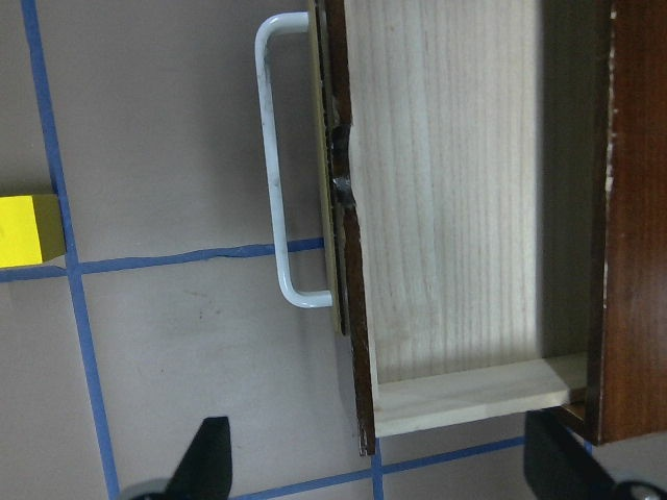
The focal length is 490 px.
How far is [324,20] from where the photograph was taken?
0.236 meters

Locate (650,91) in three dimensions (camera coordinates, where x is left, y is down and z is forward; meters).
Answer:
(-0.160, -0.082, 0.251)

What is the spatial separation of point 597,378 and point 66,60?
0.424m

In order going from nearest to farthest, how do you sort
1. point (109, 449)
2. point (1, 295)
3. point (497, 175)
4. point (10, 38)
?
point (497, 175) < point (10, 38) < point (1, 295) < point (109, 449)

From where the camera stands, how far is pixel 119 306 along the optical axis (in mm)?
413

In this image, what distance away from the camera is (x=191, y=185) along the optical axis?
1.334 ft

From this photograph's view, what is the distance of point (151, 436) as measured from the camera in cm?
44.3

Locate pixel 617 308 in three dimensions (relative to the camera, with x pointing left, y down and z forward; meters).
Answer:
(-0.152, 0.033, 0.269)

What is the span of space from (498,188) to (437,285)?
7.4 cm

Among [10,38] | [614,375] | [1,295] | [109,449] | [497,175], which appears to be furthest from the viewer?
[109,449]

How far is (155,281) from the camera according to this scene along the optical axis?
416mm

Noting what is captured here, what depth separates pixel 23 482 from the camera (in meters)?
0.426

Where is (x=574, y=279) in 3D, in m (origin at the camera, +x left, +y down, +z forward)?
(-0.160, 0.021, 0.335)

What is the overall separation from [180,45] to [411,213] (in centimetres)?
23.2

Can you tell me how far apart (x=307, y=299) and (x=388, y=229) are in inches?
6.33

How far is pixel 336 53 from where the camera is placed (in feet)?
0.771

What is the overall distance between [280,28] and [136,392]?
13.21 inches

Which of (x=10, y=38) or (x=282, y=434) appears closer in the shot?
(x=10, y=38)

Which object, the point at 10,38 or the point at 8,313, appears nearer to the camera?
the point at 10,38

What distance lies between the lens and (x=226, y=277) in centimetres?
42.9

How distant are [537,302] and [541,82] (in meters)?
0.144

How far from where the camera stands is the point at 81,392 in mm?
420

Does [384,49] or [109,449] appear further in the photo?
[109,449]
